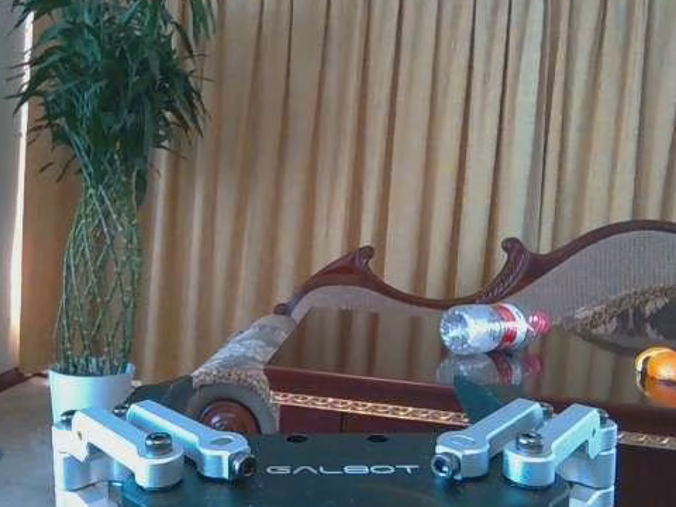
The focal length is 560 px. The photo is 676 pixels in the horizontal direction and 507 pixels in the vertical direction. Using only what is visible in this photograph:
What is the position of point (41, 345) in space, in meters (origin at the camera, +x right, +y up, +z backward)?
(-1.564, -0.488, -2.796)

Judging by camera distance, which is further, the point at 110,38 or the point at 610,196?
the point at 610,196

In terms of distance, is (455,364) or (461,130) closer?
(455,364)

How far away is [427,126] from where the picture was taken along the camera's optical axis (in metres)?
2.67

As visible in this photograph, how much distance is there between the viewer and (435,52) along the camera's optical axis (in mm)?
2662

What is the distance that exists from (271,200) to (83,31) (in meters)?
1.13

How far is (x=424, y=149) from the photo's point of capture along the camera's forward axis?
267.5 centimetres

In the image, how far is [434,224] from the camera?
2679 millimetres

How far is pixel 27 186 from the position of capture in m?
2.73

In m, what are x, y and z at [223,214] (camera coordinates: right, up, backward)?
(-0.572, 0.192, -2.723)

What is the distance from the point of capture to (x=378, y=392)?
0.59 metres

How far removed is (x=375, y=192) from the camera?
269.3 centimetres

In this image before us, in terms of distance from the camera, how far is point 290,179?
8.895ft

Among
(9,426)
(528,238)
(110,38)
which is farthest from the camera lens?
(528,238)

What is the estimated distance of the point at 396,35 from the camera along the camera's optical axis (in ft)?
8.75

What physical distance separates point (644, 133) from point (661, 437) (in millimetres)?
2466

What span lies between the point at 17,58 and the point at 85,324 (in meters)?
1.48

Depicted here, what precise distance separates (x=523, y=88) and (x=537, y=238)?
701mm

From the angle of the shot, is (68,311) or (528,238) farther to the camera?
(528,238)

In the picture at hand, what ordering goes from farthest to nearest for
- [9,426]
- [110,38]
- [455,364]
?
[9,426]
[110,38]
[455,364]

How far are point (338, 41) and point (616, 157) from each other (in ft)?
4.63

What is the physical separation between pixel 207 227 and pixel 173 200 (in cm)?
22.0

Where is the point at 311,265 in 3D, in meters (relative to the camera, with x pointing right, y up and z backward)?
(-0.130, -0.059, -2.722)
